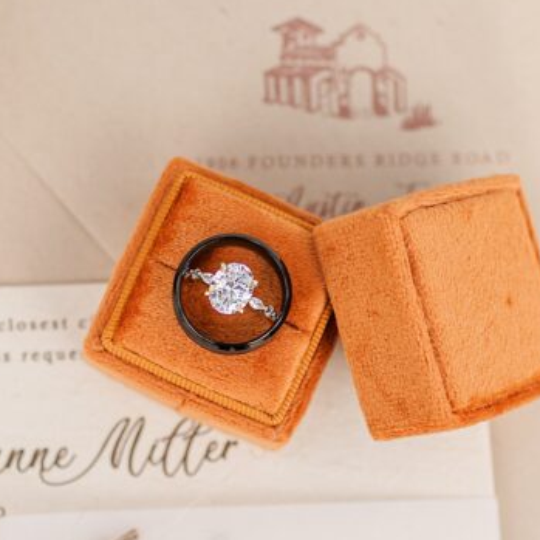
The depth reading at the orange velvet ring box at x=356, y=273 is 8.5 inches.
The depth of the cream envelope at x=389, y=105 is 9.6 inches.
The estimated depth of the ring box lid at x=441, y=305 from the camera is 8.4 inches.
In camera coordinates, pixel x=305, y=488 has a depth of 9.3 inches.
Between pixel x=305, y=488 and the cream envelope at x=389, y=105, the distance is 2.8 inches.
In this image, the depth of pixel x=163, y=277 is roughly 8.7 inches.
